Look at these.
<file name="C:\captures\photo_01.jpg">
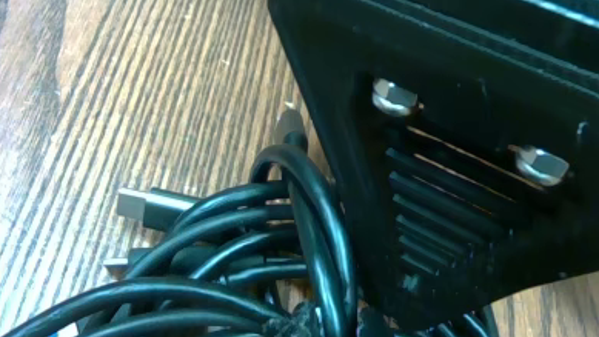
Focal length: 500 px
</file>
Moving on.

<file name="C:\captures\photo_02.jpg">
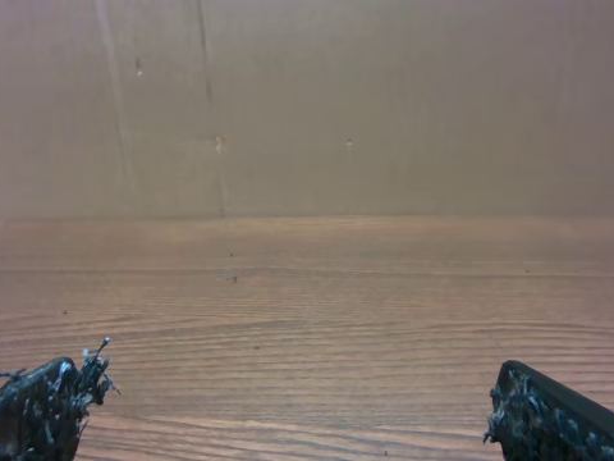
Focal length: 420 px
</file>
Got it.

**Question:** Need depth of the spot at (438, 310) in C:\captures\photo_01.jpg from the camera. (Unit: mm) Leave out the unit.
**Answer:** 99

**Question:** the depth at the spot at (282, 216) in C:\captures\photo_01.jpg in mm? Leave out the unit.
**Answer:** 129

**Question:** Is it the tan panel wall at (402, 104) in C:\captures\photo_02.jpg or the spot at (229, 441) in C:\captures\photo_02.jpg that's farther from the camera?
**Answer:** tan panel wall at (402, 104) in C:\captures\photo_02.jpg

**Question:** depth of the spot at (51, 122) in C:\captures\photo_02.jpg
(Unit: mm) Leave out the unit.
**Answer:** 611

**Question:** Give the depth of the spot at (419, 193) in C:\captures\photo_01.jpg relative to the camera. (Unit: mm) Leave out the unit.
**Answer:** 81

